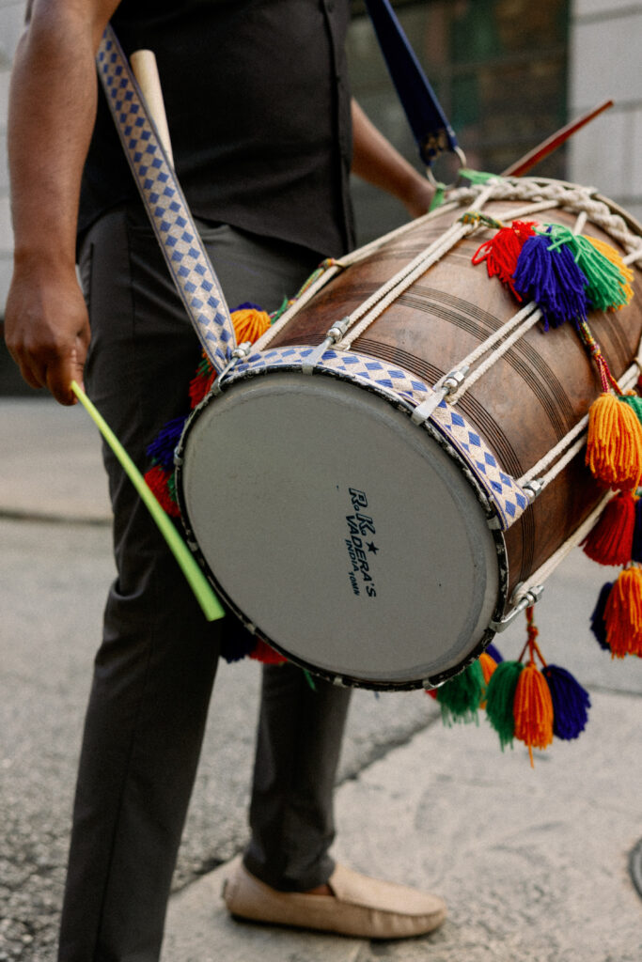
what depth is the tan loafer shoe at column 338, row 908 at Its depth is about 187.5cm.
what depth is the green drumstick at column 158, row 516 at Its depth is about 146.6cm.
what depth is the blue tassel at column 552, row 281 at Its depth is about 149.5cm.
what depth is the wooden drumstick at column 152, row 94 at Its depth is about 154.1cm.
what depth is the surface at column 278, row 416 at Its depth is about 144.4cm.
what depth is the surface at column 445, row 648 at Its depth is about 146.7cm.
